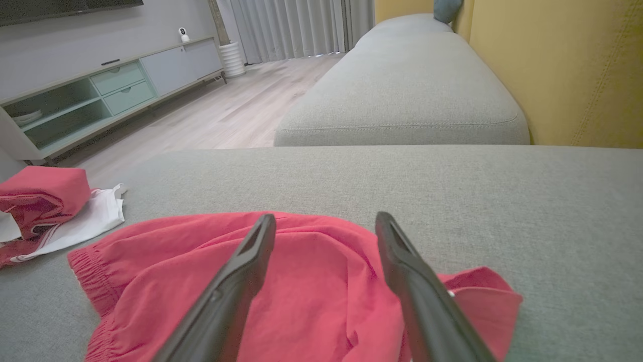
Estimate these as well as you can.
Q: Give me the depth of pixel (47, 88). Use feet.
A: That's 5 feet.
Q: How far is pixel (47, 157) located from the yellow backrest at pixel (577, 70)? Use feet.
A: The distance is about 8 feet.
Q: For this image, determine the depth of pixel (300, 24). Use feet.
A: It's roughly 11 feet from the lens.
